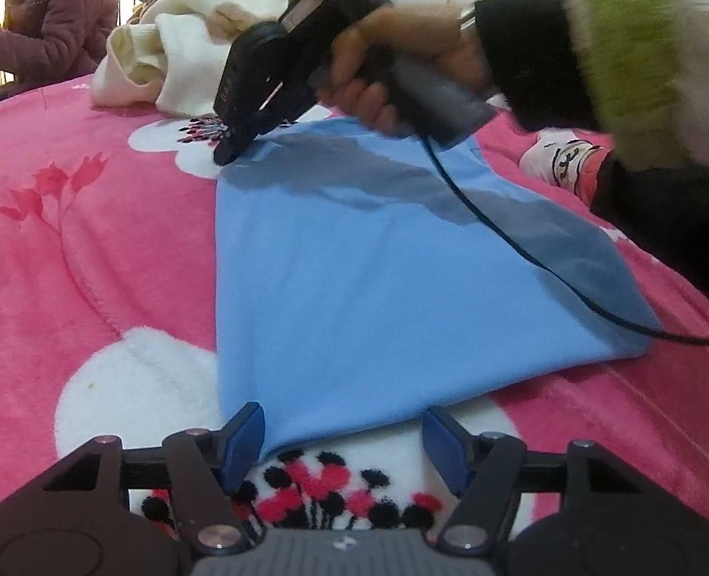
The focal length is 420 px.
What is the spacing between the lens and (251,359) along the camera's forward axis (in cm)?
17.4

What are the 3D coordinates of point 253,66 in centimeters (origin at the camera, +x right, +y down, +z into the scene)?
(-7.0, -15.8, 26.3)

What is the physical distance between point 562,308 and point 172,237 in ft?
0.779

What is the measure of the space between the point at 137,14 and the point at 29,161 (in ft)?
6.051

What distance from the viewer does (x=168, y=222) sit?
25.9 cm

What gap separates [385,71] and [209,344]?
0.643ft

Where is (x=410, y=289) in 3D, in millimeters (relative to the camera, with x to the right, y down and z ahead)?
(29, 0, 217)

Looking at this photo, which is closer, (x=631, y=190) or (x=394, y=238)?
(x=394, y=238)

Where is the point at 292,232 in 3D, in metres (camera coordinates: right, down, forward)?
(-0.036, -0.033, 0.246)

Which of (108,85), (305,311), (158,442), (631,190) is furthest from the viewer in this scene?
(108,85)

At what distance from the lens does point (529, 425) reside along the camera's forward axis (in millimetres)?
171

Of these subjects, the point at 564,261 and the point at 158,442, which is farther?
the point at 564,261

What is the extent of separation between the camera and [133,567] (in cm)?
4.5

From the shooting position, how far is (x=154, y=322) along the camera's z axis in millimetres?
190

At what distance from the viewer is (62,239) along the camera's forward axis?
23.4 cm

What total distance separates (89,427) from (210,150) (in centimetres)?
28.3

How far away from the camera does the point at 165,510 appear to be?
0.120m

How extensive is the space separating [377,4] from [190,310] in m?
0.236

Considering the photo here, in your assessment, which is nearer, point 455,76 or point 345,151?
point 455,76

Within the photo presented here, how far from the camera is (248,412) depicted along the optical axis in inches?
4.99

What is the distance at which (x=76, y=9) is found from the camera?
26.65 inches

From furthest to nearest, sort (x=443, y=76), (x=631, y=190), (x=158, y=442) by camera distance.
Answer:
1. (x=631, y=190)
2. (x=443, y=76)
3. (x=158, y=442)

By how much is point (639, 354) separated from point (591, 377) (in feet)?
0.156
